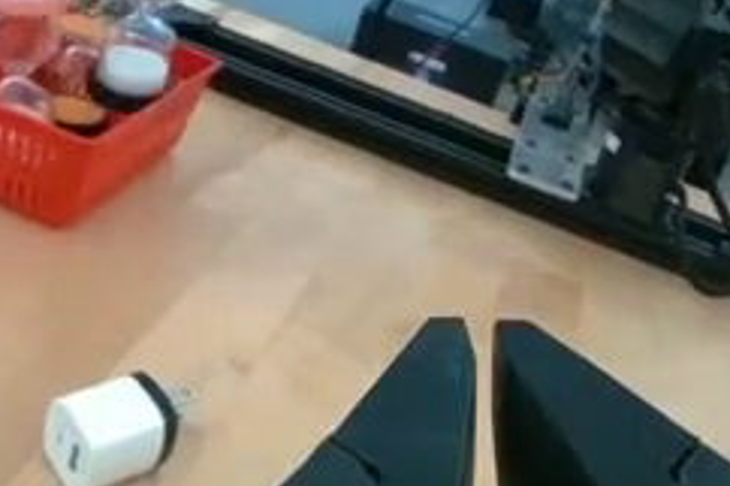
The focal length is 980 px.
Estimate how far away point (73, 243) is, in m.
0.45
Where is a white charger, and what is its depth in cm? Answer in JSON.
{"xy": [116, 418], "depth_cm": 32.4}
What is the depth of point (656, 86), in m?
0.61
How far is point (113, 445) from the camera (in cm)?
31.9
